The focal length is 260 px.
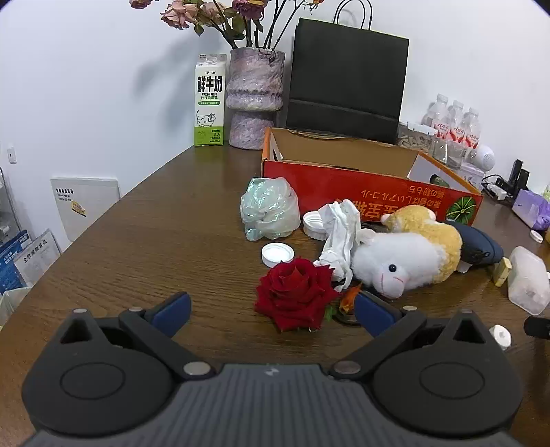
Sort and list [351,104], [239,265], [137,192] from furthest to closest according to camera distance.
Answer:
[351,104], [137,192], [239,265]

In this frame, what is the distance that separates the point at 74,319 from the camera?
0.231 feet

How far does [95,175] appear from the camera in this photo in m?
0.789

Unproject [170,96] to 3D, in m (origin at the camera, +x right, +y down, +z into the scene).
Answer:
(-0.299, -0.390, 0.633)

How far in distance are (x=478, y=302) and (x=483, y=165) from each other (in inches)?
23.81

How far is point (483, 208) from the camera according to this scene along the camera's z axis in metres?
0.447

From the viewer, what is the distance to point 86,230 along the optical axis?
264 mm

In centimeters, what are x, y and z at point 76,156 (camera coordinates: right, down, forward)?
(-76.4, -28.6, 75.1)

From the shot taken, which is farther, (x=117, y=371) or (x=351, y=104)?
(x=351, y=104)

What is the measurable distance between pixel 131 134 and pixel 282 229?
71.6 centimetres

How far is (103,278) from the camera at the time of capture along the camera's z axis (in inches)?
8.00

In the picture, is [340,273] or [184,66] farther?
[184,66]

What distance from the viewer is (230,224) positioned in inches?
11.86

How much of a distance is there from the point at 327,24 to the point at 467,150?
514 mm

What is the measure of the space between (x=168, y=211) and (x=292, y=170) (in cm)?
16.7

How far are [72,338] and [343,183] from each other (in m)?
0.285

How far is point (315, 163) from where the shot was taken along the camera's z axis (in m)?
0.505

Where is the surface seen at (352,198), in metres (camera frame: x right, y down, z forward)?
(0.096, -0.038, 0.297)

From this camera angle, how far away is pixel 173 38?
0.537 m

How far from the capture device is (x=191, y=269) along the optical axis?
9.03 inches

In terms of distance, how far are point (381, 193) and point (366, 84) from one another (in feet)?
1.134

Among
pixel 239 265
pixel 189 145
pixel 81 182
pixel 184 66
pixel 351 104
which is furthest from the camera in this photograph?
pixel 81 182

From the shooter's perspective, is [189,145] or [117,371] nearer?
[117,371]
